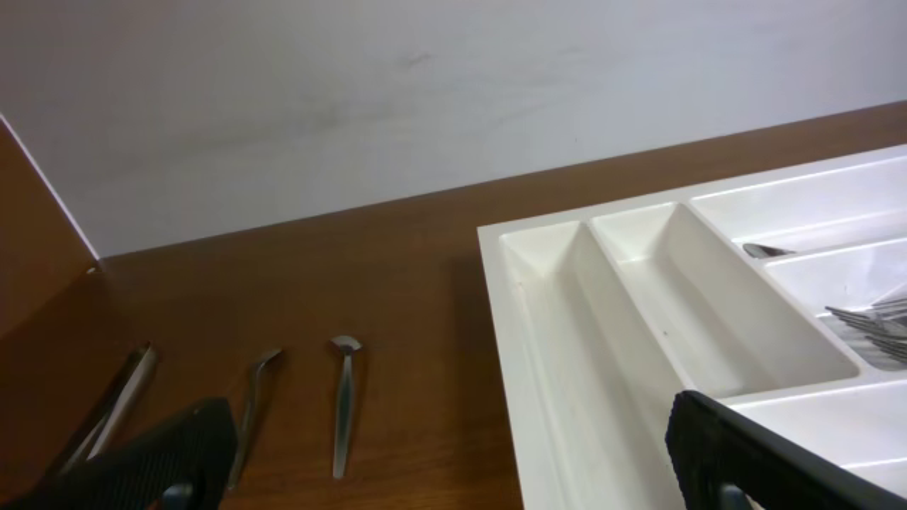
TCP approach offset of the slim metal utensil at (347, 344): 0.246 metres
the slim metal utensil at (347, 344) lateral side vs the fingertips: left
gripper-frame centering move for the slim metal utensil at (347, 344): 0.091 metres left / 0.167 metres down
